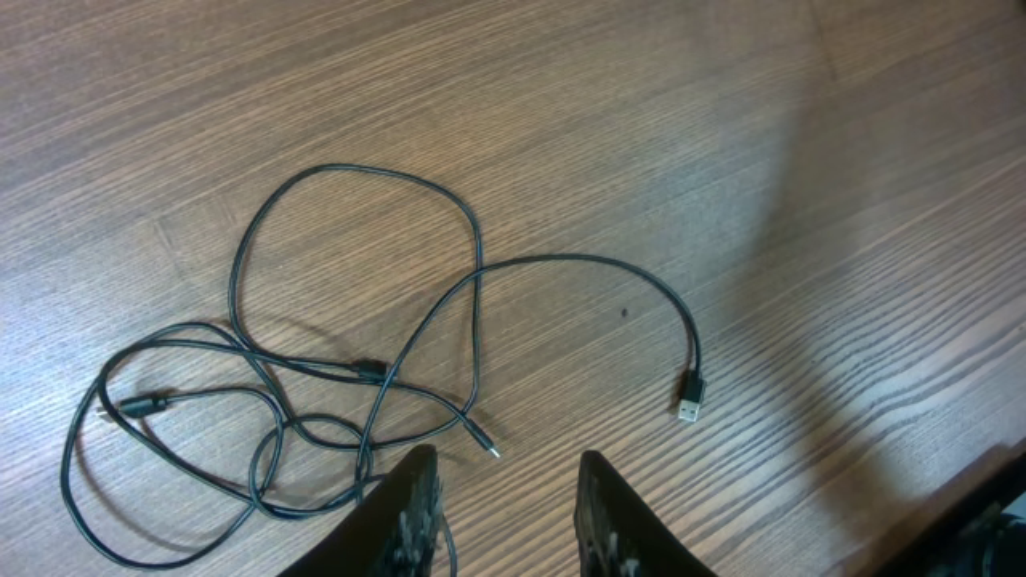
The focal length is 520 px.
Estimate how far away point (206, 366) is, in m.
0.292
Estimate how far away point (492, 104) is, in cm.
33.6
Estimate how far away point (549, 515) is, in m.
0.338
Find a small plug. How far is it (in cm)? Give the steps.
Pixel: (693, 387)
Endpoints: (687, 420), (695, 372)
Apparent span = √((695 − 687)² + (420 − 372)²) = 49 px
True span ≈ 3.3 cm
Depth = focal length × true span / apparent span = 520 × 3.3 / 49 = 35.0 cm
